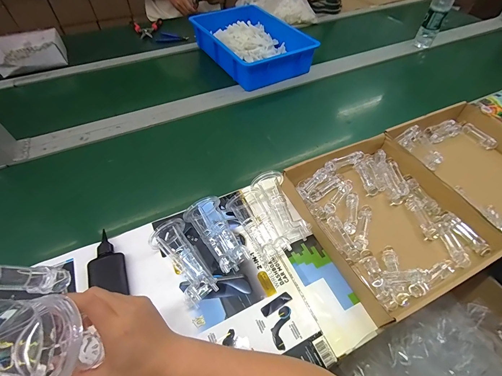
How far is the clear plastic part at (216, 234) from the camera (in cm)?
46.4
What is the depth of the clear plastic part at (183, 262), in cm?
42.9
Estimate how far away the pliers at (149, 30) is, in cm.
108.3
